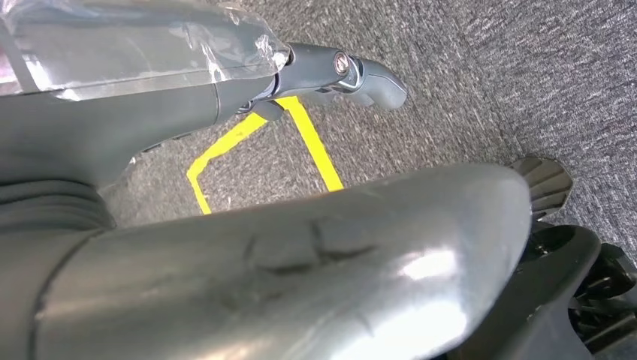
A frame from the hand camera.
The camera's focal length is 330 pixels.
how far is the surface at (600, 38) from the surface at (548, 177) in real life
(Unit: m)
0.183m.
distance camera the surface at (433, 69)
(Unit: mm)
511mm.
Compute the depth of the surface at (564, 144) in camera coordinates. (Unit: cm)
44.7cm.
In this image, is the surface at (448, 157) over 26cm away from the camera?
Yes.
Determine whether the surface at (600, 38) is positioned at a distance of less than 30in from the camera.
Yes.
